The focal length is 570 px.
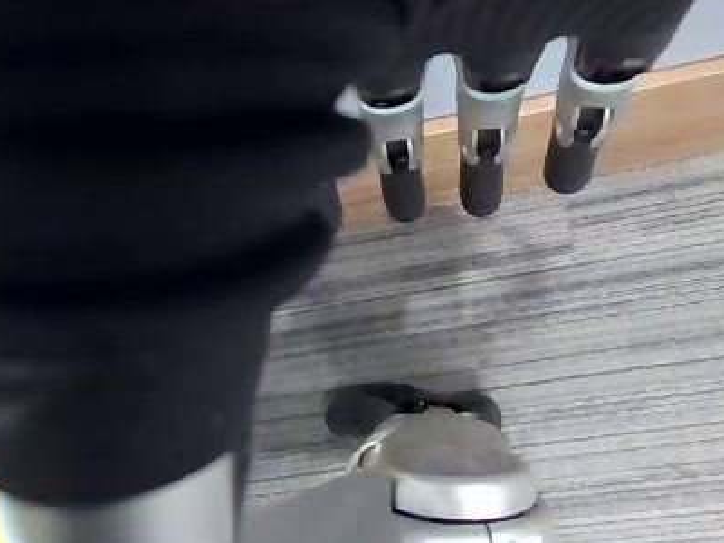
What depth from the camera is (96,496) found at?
0.069m

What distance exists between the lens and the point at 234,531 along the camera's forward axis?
8.5 cm

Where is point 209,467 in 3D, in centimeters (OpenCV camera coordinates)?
(-2.0, 2.5, 7.5)

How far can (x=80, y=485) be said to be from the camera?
0.068 m

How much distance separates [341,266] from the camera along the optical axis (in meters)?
0.624

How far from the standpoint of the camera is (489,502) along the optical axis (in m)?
0.278

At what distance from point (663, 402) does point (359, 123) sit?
1.897ft

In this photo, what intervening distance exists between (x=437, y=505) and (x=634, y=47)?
23.0cm

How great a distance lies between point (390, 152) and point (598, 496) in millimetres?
488

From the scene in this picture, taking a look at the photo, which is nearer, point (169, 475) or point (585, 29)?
point (169, 475)

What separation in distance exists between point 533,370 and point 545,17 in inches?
20.73

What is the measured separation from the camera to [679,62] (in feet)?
1.266

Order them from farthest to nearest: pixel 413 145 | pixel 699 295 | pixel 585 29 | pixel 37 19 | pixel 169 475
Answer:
pixel 699 295 > pixel 413 145 > pixel 585 29 > pixel 169 475 > pixel 37 19

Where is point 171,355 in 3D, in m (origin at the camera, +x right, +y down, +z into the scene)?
(-0.021, 0.009, 0.065)

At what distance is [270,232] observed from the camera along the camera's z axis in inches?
2.59

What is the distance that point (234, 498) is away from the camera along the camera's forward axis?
8.3cm

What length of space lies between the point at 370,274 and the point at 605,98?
0.465 meters

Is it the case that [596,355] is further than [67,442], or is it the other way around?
[596,355]

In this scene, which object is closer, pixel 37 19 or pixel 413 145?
pixel 37 19

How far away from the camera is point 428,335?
0.597m

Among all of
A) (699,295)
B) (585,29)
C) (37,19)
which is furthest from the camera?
(699,295)

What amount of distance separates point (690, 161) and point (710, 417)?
0.253 m

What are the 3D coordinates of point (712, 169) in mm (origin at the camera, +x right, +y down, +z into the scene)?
(353, -103, 565)
